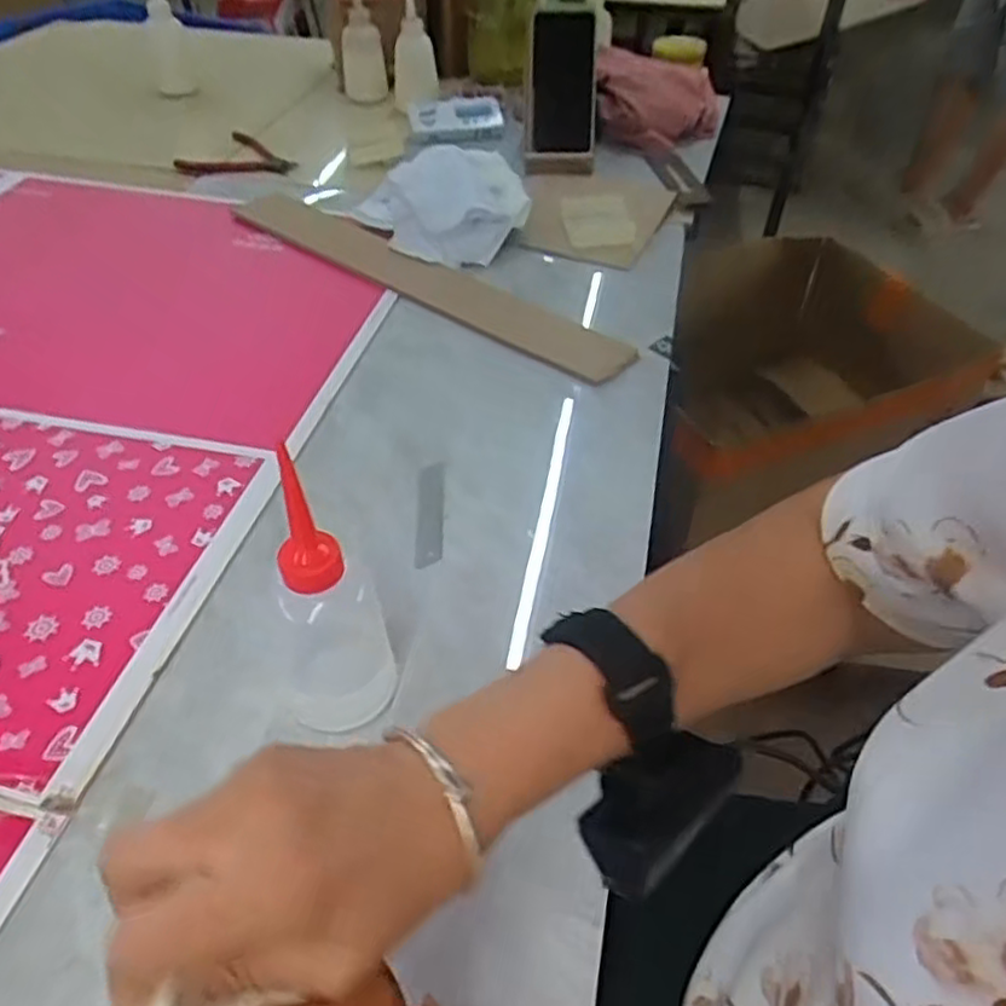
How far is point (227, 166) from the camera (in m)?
0.999
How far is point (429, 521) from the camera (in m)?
0.557
